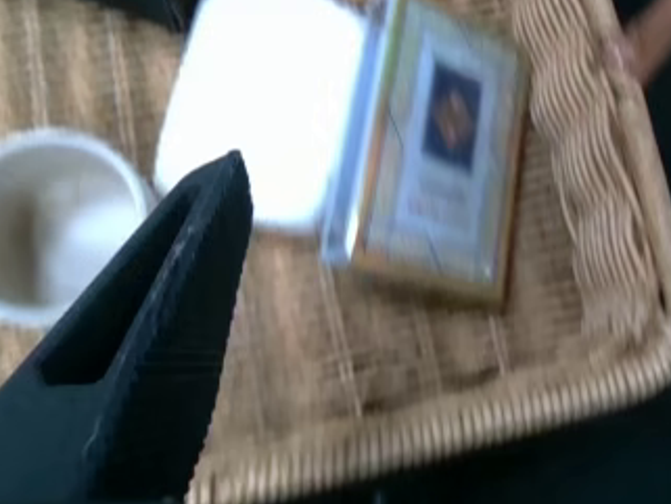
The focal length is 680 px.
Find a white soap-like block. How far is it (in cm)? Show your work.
Location: (260, 103)
Edges: (179, 79), (345, 122)
Span in the image = √((345 − 179)² + (122 − 79)²) = 171 px
Actual span ≈ 5.5 cm
Depth = focal length × actual span ÷ span in the image = 680 × 5.5 ÷ 171 = 21.9 cm
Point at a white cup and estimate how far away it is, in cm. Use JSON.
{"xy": [51, 199], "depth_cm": 22.2}
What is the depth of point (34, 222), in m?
0.221
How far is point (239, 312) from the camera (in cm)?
23.2
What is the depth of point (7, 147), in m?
0.191
